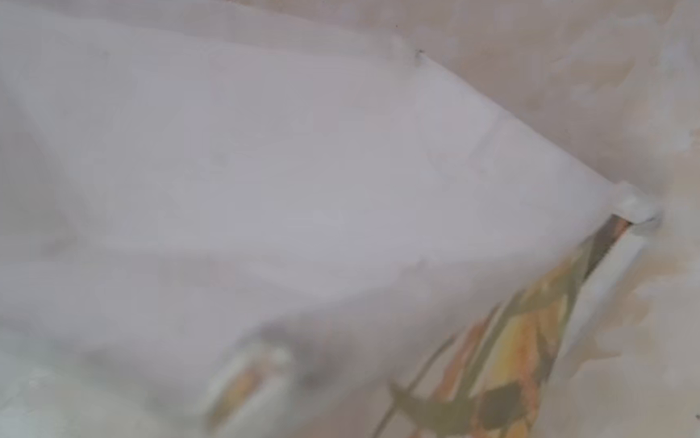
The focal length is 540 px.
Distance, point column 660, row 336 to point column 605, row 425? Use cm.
4.6 centimetres
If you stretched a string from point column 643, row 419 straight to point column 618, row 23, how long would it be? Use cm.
17.8 centimetres
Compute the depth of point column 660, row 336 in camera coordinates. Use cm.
Somewhere near 23.4 centimetres.
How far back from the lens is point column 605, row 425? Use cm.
Estimated at 24.1 centimetres.
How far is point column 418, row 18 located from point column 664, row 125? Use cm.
15.7 centimetres
